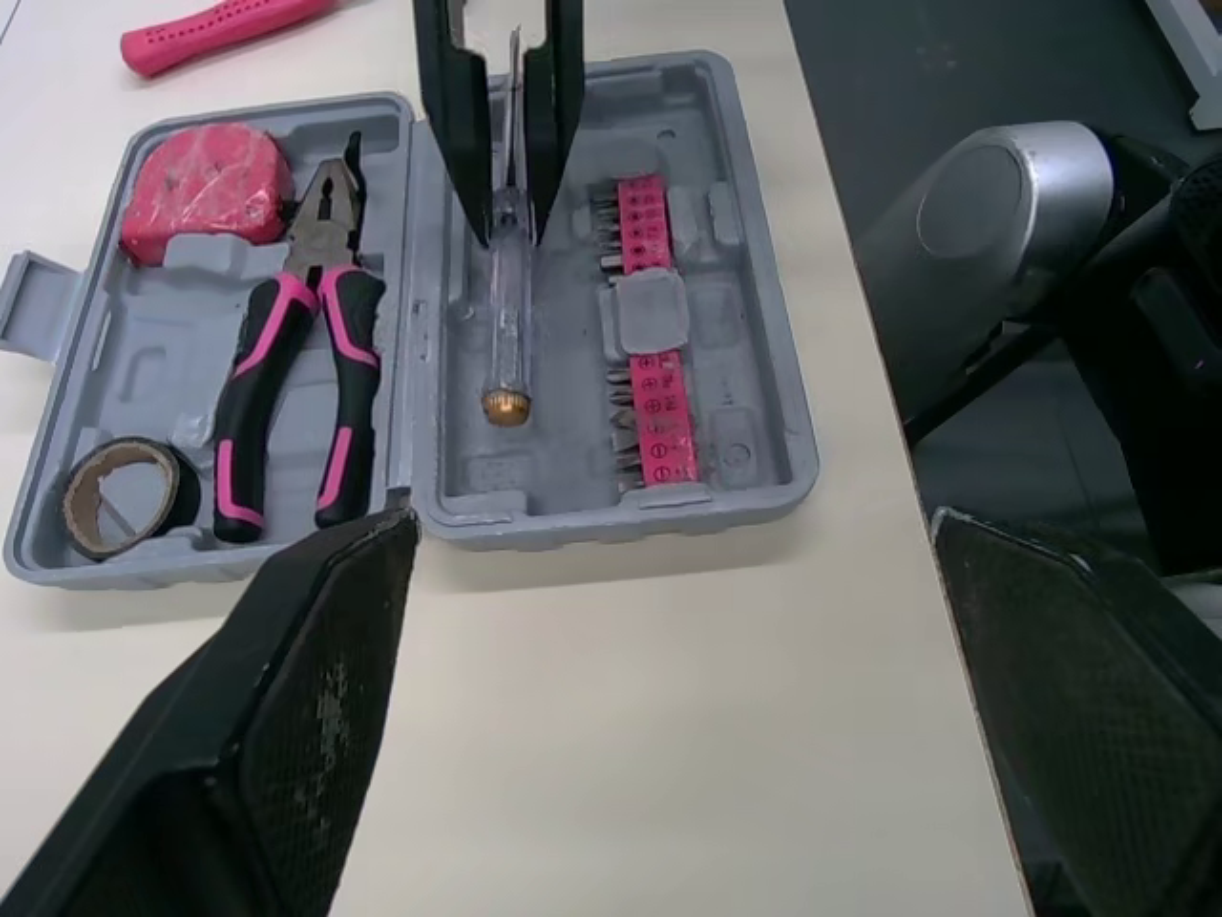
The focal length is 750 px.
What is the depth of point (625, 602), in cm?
22.0
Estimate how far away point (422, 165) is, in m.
0.28
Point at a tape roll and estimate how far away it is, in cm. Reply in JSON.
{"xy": [182, 512], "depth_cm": 23.2}
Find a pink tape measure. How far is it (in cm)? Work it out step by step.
Location: (205, 186)
Edges: (126, 206), (291, 173)
Apparent size = √((291 − 126)² + (206 − 173)²) = 168 px
Actual size ≈ 6.1 cm
Depth = focal length × actual size ÷ apparent size = 750 × 6.1 ÷ 168 = 27.2 cm
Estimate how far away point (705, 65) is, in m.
0.29
